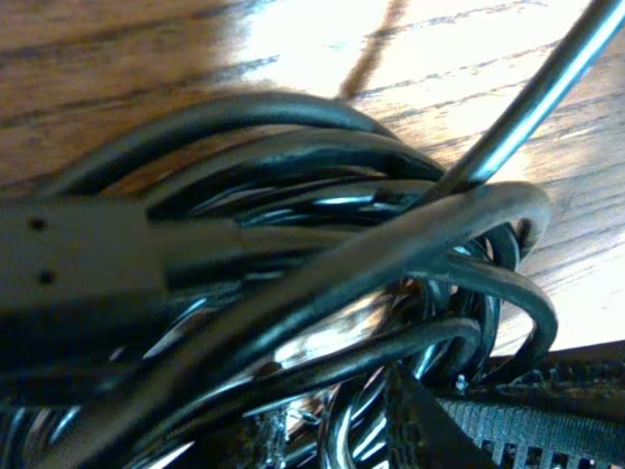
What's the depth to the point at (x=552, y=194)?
106 millimeters
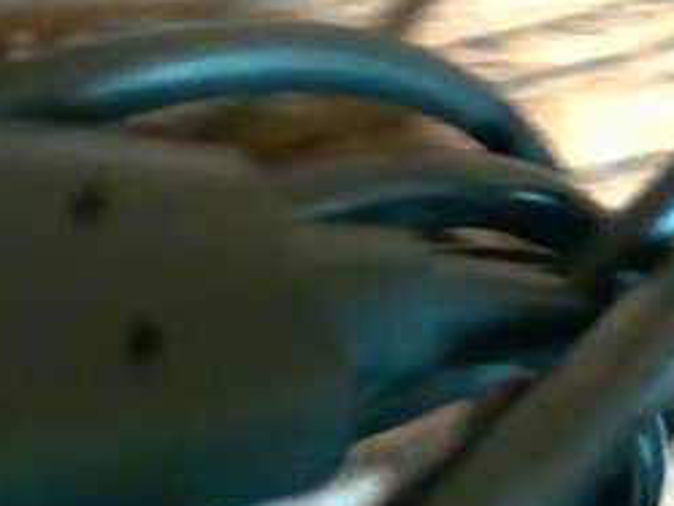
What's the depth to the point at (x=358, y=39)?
66 millimeters
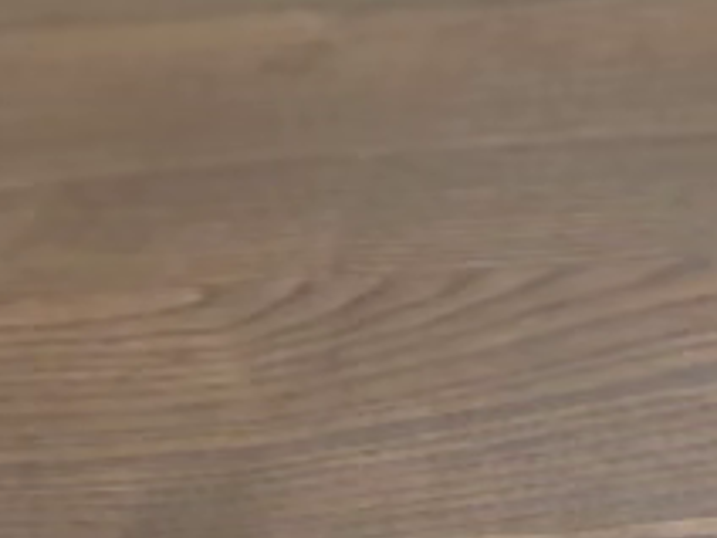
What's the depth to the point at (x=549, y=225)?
424 millimeters
